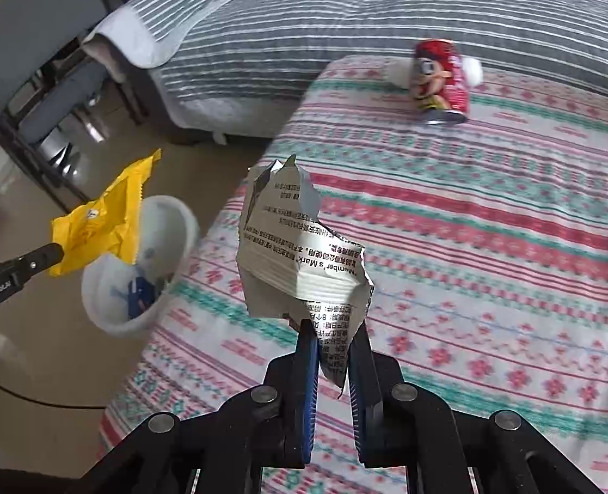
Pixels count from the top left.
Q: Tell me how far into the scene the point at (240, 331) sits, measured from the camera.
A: Approximately 0.257 m.
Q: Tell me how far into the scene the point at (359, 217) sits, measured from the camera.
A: Approximately 0.282 m.
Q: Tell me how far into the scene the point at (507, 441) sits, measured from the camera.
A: Approximately 0.052 m.
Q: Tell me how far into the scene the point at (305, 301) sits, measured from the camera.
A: Approximately 0.105 m.
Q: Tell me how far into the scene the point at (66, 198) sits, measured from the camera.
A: Approximately 1.212 m.
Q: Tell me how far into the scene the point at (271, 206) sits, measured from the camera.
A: Approximately 0.118 m.
